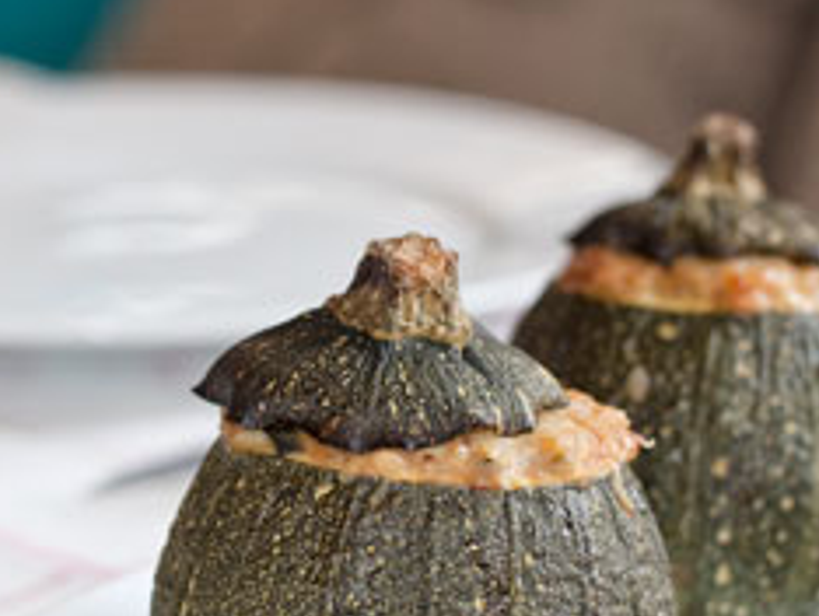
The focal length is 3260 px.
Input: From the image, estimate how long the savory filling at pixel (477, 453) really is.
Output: about 7.0 cm
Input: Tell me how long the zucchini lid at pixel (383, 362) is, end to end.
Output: about 5.9 cm
